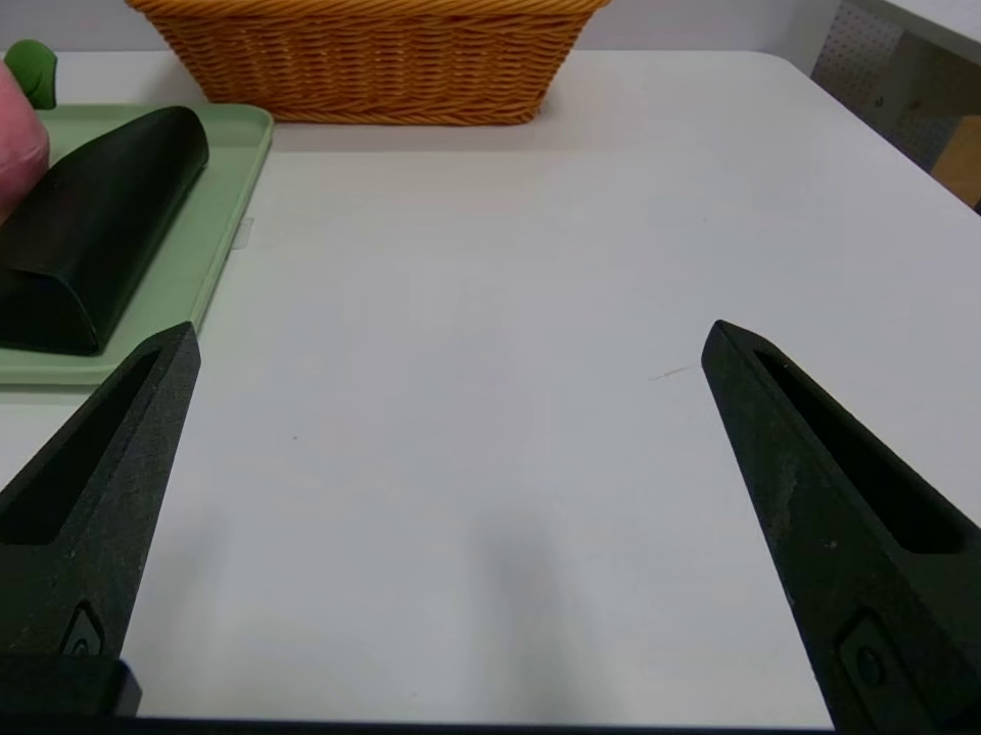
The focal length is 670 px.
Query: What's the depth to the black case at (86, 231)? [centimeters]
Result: 27.8
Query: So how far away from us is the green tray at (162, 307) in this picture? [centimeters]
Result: 29.6
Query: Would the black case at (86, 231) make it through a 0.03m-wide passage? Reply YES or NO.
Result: NO
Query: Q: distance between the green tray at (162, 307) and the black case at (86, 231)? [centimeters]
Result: 4.4
